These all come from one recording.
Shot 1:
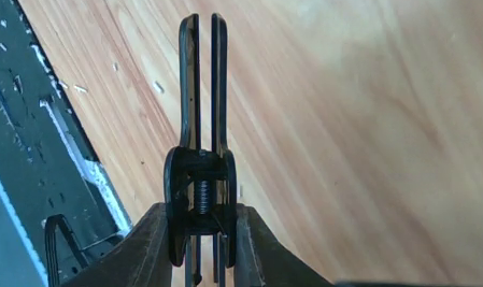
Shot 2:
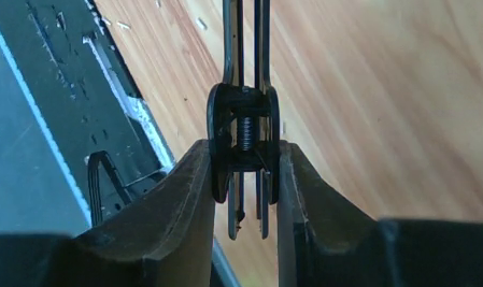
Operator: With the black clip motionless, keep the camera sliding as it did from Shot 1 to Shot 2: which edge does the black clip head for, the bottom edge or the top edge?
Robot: The top edge.
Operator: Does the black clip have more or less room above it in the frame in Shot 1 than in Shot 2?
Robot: More.
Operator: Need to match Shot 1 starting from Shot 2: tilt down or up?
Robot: Up.
